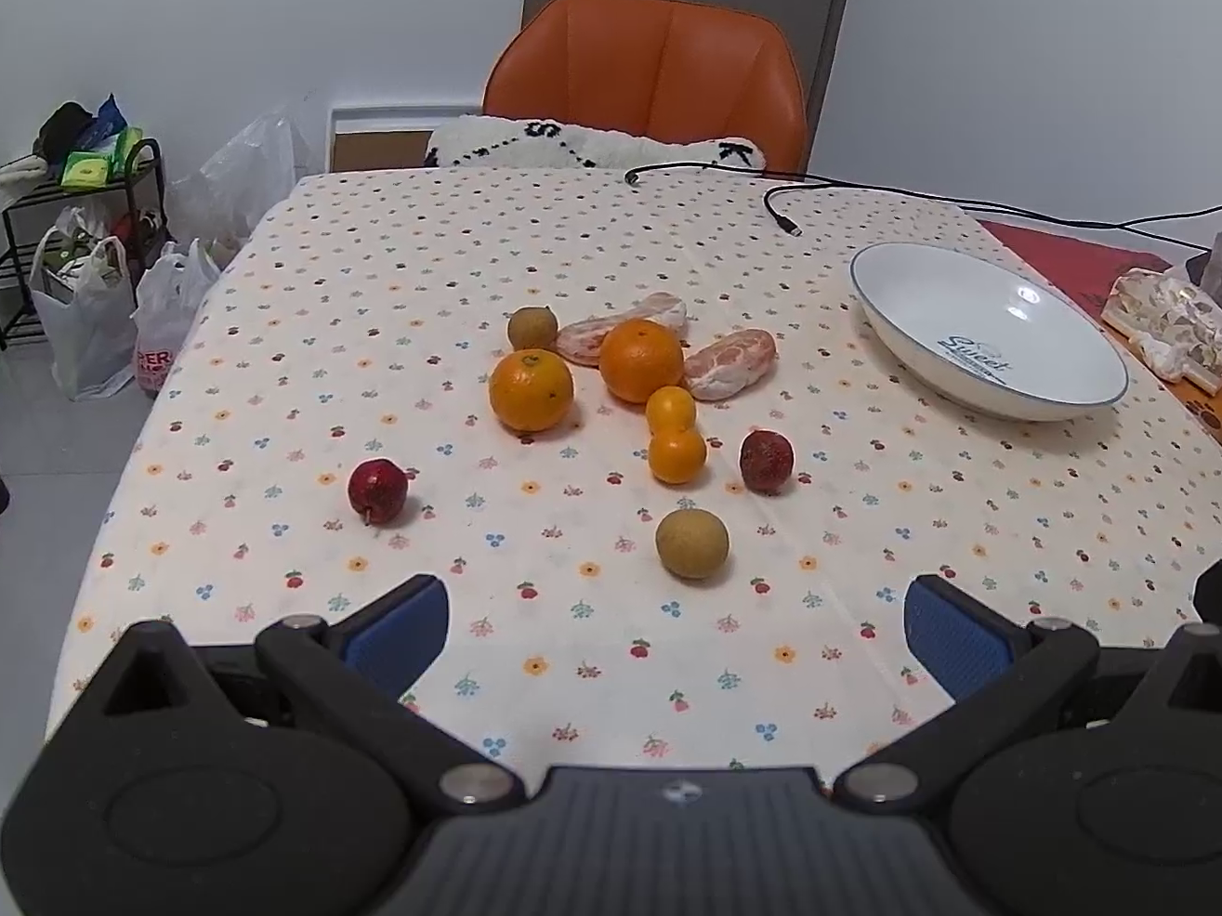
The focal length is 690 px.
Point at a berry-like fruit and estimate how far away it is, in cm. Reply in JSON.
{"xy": [768, 461], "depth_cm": 29.4}
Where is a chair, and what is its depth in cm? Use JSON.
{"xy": [644, 71], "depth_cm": 95.2}
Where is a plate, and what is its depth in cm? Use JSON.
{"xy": [990, 345], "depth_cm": 45.3}
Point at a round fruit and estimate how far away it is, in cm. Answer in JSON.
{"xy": [692, 543], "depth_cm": 24.8}
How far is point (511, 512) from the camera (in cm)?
27.0
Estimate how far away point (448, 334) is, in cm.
36.3
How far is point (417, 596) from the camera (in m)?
0.123
